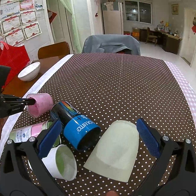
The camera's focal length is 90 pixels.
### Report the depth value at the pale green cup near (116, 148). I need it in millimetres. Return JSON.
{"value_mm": 118}

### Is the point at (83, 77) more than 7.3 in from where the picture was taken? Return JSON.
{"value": true}

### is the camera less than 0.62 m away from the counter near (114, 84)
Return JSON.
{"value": true}

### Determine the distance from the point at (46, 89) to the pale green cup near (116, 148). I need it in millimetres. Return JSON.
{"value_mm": 343}

